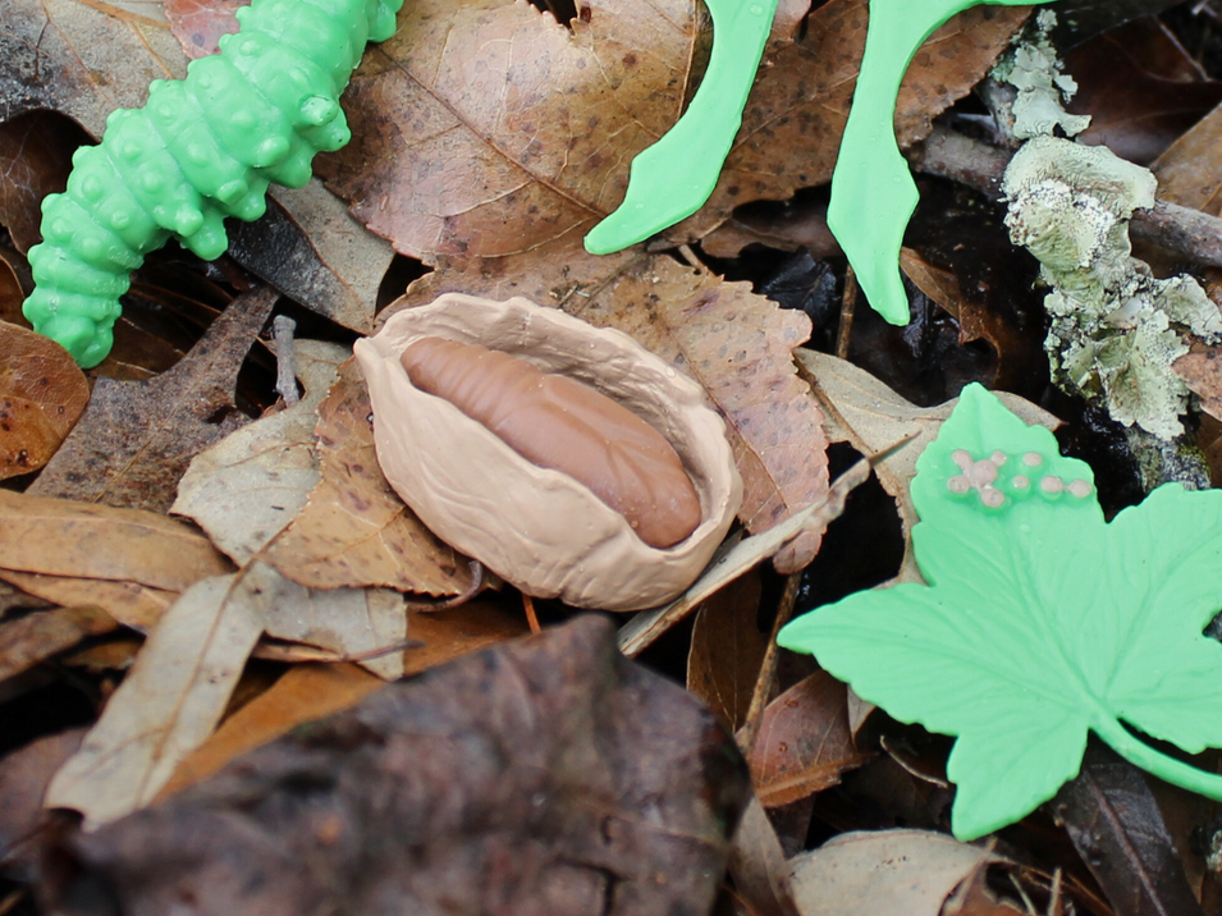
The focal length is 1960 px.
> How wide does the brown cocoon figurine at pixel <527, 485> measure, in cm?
Roughly 2.9 centimeters.
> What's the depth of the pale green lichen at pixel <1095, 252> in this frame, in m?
Estimated at 0.226 meters.
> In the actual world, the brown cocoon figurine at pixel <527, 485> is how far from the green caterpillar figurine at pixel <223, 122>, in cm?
About 5.5 centimeters apart.
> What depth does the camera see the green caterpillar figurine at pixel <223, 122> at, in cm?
That's 21.9 centimeters.
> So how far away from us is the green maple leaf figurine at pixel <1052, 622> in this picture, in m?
I'd say 0.211 meters.
